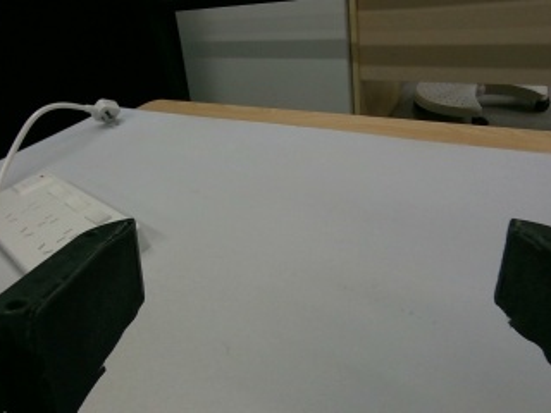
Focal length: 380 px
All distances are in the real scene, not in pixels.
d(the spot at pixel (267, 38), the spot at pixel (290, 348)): 154.8 cm
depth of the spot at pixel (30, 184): 42.0 cm
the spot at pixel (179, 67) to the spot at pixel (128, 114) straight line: 98.2 cm
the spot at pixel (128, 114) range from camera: 65.4 cm
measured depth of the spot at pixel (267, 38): 156.0 cm
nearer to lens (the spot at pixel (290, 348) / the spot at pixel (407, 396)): The spot at pixel (407, 396)
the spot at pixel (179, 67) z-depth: 153.7 cm
